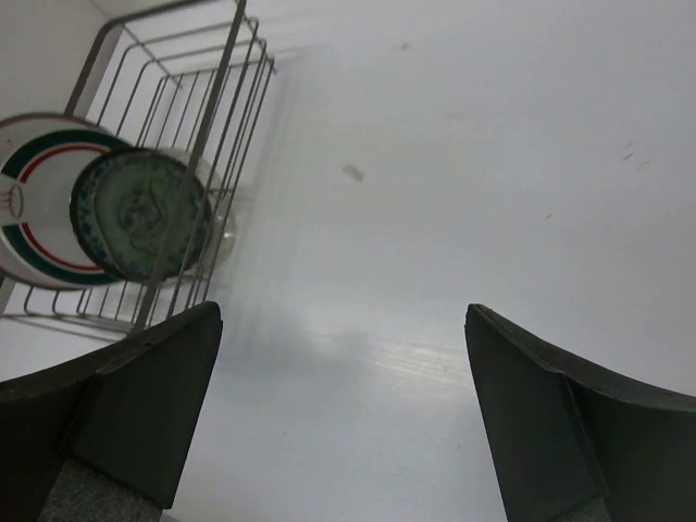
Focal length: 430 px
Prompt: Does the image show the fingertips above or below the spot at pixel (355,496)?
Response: Above.

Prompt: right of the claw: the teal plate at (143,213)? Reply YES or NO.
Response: NO.

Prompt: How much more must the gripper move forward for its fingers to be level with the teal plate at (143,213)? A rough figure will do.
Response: Approx. 0.25 m.

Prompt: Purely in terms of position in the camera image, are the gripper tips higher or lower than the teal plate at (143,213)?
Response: Lower.

